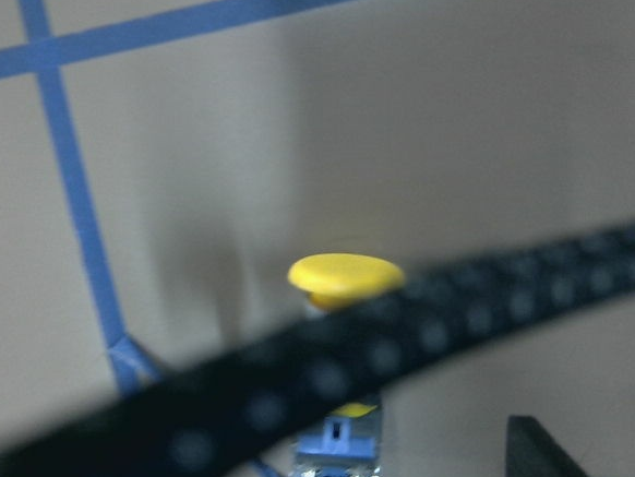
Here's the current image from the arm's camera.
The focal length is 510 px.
**Guess how far the surface at (x=375, y=446) is from the lens. Measure in inches. Format: JSON**
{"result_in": 6.6}

**Report the depth value at the surface at (x=465, y=364). Measure in inches. Format: JSON**
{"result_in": 7.6}

**Does the gap between the lens and the surface at (x=458, y=78) exceed 9 inches? Format: JSON**
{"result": false}

**Give me the depth of the surface at (x=188, y=87). Measure in inches. Format: JSON**
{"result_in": 7.1}

**For the log: distance between the surface at (x=358, y=300) and the surface at (x=465, y=364)? Measure in inches. Format: JSON**
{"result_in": 2.1}

**Would you say the surface at (x=358, y=300) lies more than 3 inches from where the camera is? Format: JSON**
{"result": true}

